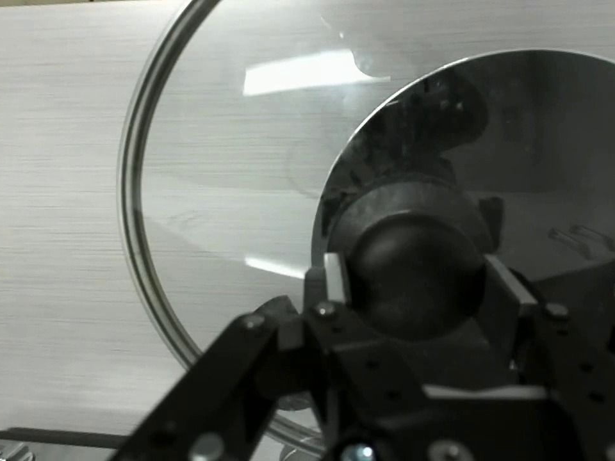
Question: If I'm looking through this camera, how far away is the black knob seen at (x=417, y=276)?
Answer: I'd say 152 mm.

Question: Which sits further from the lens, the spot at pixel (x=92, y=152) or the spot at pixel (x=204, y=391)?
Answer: Probably the spot at pixel (x=92, y=152).

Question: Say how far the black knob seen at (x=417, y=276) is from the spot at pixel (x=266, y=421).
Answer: About 66 mm.

